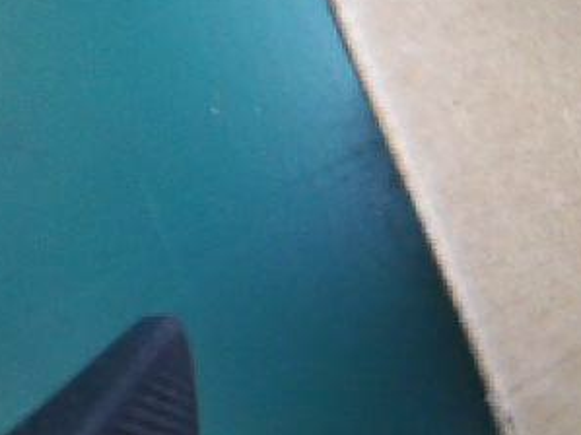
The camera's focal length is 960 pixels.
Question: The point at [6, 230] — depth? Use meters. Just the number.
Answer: 0.31

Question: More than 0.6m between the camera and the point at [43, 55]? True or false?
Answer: false

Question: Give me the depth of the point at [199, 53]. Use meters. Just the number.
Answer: 0.30

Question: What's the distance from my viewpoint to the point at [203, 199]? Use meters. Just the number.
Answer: 0.30

